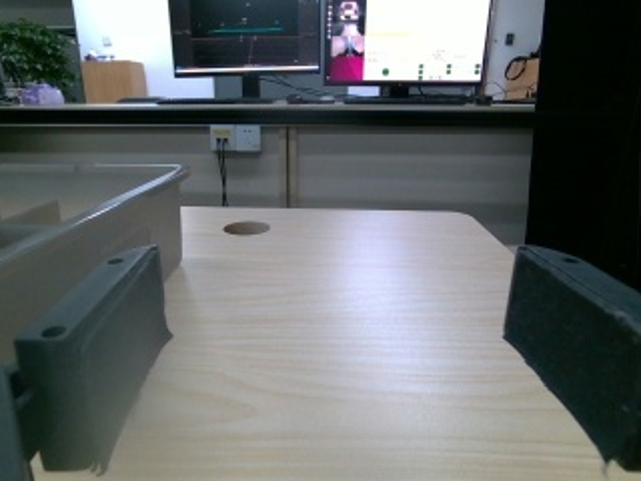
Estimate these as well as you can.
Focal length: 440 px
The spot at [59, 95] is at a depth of 180.6 centimeters.
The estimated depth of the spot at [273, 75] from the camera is 160.4 centimeters.
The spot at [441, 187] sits 141.0 centimeters from the camera.
